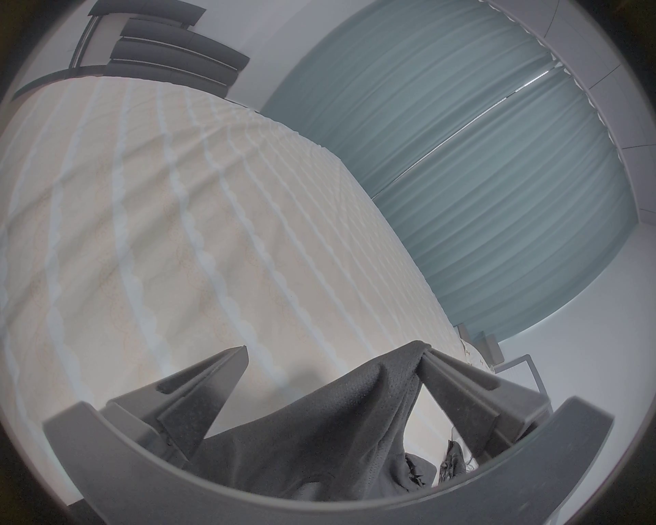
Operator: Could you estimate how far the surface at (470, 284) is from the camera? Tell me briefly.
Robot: From the viewpoint of this photo, the surface at (470, 284) is 116.0 centimeters away.
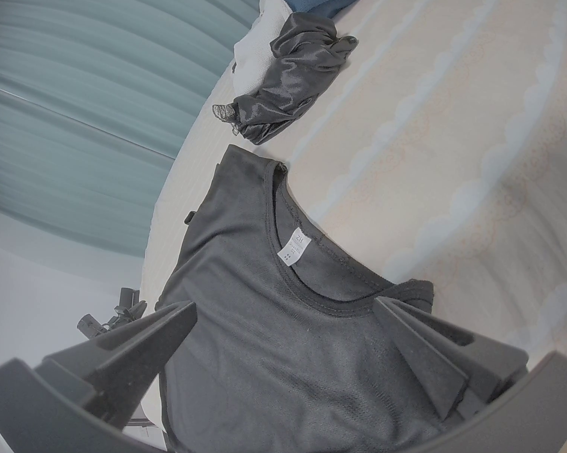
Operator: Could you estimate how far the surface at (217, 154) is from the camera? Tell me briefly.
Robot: From the viewpoint of this photo, the surface at (217, 154) is 41.5 centimeters away.
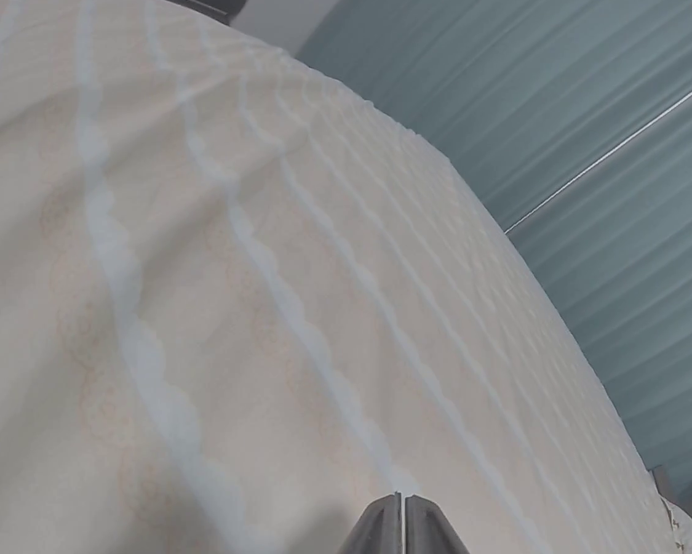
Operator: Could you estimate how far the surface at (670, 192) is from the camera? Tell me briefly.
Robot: From the viewpoint of this photo, the surface at (670, 192) is 82.7 centimeters away.
